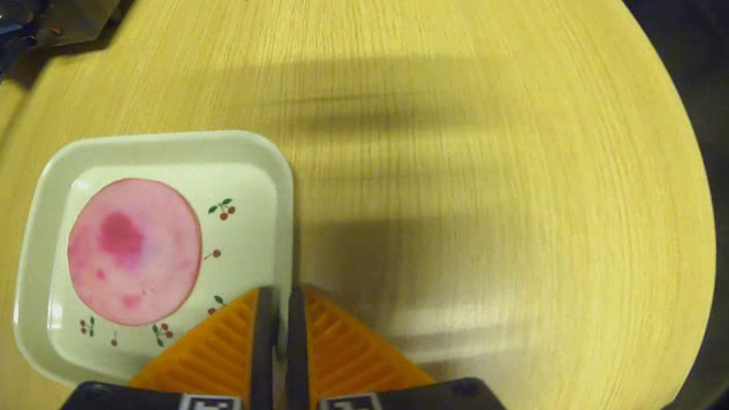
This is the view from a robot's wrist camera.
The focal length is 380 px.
### How far is the pale square plate at (257,180) located from pixel (89,114) (inches)? Return JSON.
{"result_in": 5.6}

### Range to the pale square plate at (257,180) (inches)? Return JSON.
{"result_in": 6.8}

### Camera distance of pixel (463,265) (inches)? Return JSON.
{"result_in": 6.3}

### Of pixel (89,114) and pixel (31,228), which sits deeper in the scene? Return JSON.
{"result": "pixel (89,114)"}

### Of the two, pixel (502,153) and pixel (189,57), which is closest to the camera? Return JSON.
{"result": "pixel (502,153)"}

